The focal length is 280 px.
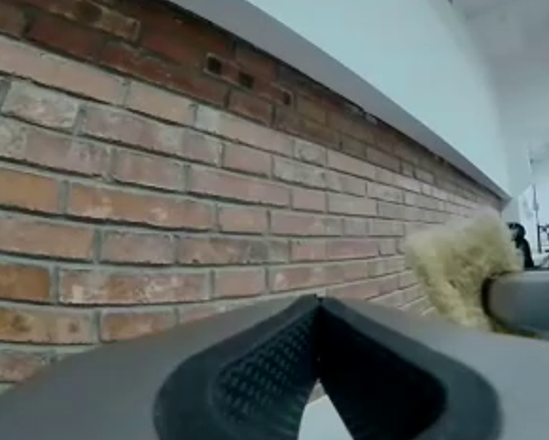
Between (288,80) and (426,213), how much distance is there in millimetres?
871

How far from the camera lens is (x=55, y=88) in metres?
0.353

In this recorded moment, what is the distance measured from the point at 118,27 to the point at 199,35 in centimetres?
16.1

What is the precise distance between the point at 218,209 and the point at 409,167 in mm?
857

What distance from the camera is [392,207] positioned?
37.22 inches

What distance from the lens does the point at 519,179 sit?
2.406m

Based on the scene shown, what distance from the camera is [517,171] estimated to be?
2.414 m

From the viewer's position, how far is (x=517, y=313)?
0.104 metres

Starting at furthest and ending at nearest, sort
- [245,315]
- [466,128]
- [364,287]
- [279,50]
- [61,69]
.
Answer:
[466,128]
[364,287]
[279,50]
[61,69]
[245,315]

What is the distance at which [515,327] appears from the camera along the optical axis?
0.345 feet

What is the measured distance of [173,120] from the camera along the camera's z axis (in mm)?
474

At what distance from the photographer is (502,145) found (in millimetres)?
2219

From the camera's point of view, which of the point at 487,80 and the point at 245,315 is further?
the point at 487,80

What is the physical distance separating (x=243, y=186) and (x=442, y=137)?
84.4 centimetres

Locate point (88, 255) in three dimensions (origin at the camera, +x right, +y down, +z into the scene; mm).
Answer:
(-271, 59, 396)

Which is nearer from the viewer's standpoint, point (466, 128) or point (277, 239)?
point (277, 239)

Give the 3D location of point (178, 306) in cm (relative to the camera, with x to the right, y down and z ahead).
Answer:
(-15.9, 14.6, 48.0)

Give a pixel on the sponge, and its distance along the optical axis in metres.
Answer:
(460, 264), 0.125 metres
